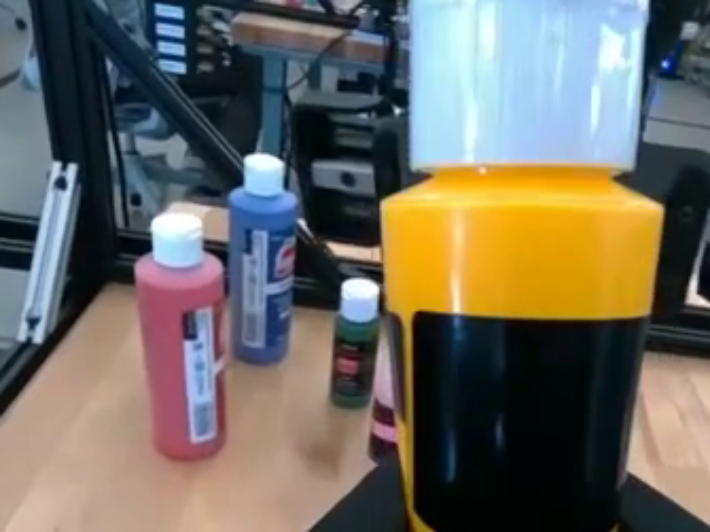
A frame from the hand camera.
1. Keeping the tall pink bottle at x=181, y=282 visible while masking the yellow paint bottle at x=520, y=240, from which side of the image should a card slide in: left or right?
right
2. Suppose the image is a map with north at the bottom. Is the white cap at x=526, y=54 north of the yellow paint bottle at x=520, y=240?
no
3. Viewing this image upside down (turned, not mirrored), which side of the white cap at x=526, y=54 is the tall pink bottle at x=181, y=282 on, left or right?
right
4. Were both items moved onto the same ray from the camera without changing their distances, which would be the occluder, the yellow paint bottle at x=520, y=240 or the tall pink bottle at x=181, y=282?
the yellow paint bottle
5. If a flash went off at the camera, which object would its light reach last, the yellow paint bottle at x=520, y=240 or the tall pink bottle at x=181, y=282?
the tall pink bottle
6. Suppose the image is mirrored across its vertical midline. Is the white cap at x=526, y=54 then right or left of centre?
left
